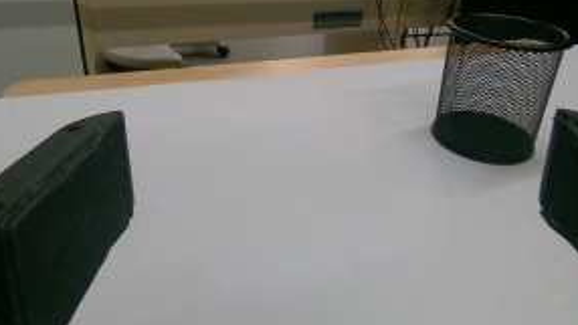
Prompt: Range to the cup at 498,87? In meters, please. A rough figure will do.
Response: 0.32 m.

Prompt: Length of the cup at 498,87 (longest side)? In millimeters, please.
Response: 125 mm.

